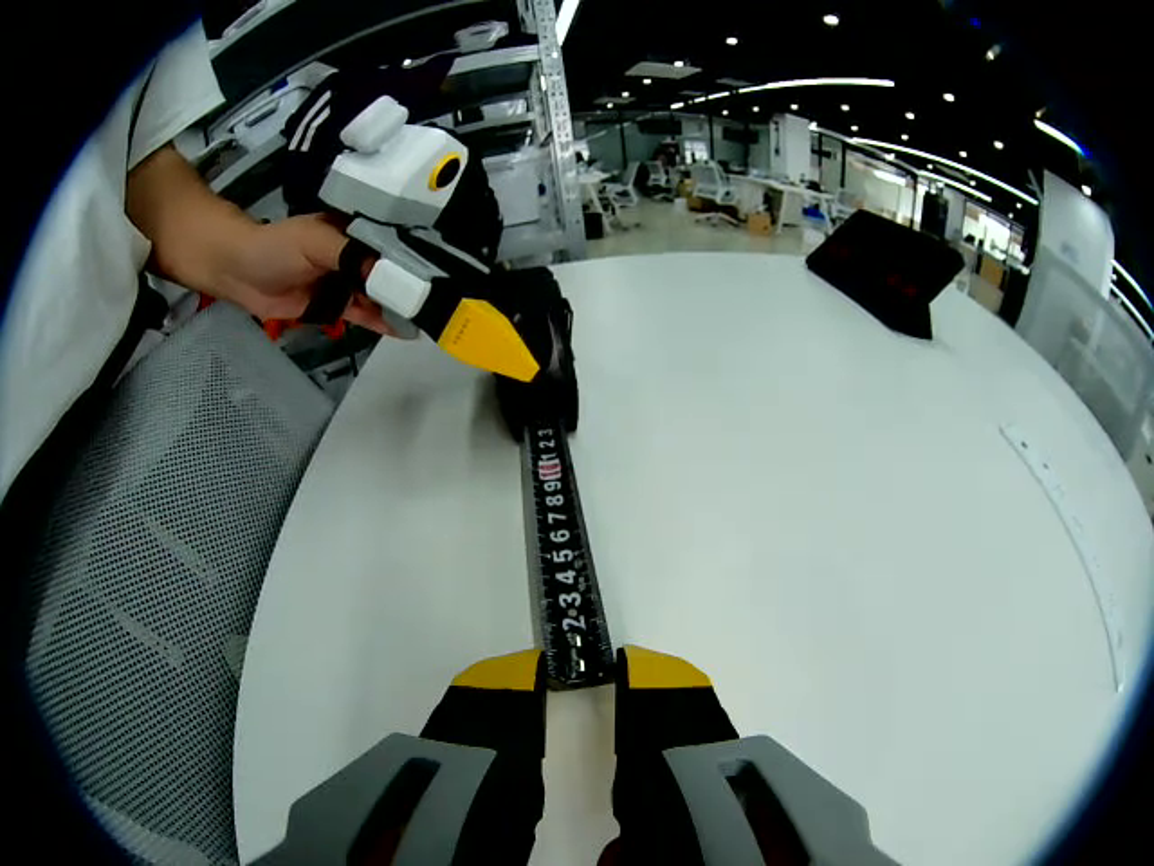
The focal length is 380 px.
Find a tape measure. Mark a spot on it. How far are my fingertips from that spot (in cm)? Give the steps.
Where the fingertips would meet: at (593, 632), depth: about 12.5 cm
Tape measure: at (563, 576), depth: about 13.4 cm
Forward = object depth - fingertip depth = 13.4 - 12.5 = 0.9 cm
Right of the fingertips: about -1.1 cm
Down from the fingertips: about -1.9 cm
Distance = sqrt(forward^2 + right^2 + down^2) = sqrt(0.9^2 + (-1.1)^2 + (-1.9)^2) = 2.4 cm
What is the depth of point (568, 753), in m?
0.104
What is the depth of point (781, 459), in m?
0.193
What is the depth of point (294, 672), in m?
0.122
